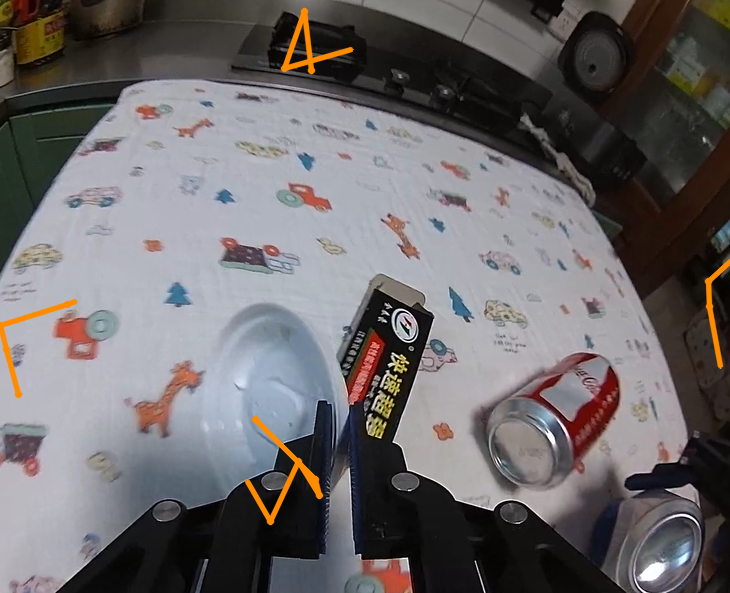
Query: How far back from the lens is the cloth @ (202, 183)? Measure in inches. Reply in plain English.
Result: 10.3 inches from the camera.
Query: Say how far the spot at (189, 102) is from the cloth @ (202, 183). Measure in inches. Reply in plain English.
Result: It's about 6.9 inches.
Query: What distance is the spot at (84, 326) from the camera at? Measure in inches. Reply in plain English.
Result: 6.4 inches from the camera.
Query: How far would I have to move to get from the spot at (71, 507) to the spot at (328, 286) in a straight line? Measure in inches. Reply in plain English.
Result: The distance is about 8.5 inches.
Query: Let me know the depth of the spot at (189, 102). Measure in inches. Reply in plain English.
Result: 13.3 inches.
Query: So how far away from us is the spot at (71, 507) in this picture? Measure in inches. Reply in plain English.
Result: About 4.1 inches from the camera.
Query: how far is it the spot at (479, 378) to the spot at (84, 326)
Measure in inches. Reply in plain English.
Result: ~10.5 inches
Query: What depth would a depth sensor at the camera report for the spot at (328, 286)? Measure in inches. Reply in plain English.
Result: The depth is 9.5 inches.
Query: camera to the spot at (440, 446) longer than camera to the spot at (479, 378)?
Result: no
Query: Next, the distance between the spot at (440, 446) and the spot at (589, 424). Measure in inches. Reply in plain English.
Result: It comes to 3.8 inches.
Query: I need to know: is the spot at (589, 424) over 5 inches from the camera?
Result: yes
